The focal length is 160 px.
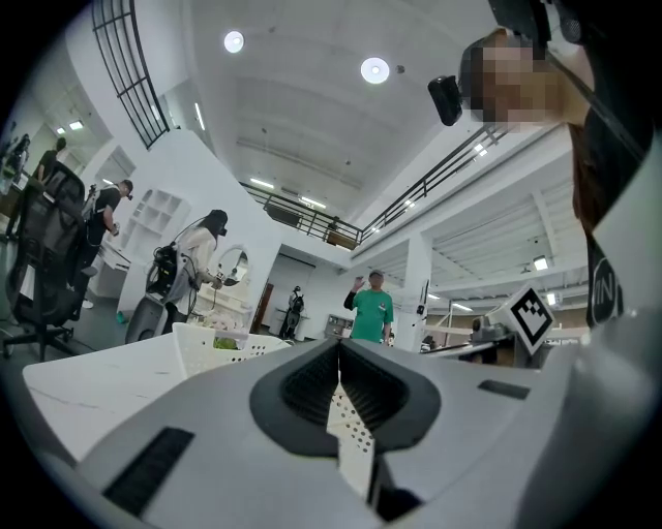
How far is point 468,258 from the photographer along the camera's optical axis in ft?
8.541

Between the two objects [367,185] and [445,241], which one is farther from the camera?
[367,185]

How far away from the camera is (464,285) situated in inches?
48.69

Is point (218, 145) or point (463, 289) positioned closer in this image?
point (463, 289)

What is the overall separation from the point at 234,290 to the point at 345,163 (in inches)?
209.05

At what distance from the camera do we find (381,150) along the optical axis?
4.123 metres

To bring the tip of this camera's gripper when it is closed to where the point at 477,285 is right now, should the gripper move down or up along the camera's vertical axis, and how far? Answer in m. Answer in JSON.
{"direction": "down", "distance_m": 0.152}

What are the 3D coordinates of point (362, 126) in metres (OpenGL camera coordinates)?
(0.866, 3.968, -3.610)

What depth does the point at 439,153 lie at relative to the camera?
9.172ft

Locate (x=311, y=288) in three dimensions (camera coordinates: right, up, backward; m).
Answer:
(-0.658, -0.806, -4.914)

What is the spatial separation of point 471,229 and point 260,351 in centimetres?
286.7

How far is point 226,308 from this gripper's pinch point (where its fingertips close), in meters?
2.015

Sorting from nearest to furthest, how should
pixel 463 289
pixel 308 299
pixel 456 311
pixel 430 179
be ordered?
pixel 463 289 < pixel 430 179 < pixel 308 299 < pixel 456 311

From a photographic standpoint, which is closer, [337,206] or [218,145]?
[218,145]

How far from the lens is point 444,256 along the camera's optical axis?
2746 millimetres

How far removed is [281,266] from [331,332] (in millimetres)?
2654

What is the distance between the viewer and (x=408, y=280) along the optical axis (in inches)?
76.88

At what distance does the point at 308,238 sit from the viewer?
165.44 inches

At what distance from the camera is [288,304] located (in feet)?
14.904

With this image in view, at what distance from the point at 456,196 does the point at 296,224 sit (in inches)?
153.35

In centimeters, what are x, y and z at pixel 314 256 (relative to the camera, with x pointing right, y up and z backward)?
(-47.9, 18.9, -423.3)

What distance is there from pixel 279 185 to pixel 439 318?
33.669ft

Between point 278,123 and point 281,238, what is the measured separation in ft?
14.979

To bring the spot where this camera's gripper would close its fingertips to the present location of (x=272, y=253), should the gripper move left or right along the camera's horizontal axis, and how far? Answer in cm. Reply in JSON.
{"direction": "left", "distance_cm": 96.0}

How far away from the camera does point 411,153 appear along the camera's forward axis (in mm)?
3164

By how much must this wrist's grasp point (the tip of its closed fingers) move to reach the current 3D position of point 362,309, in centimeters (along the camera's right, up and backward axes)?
(34.9, -49.4, -168.8)

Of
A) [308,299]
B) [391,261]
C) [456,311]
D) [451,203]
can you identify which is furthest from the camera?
[456,311]
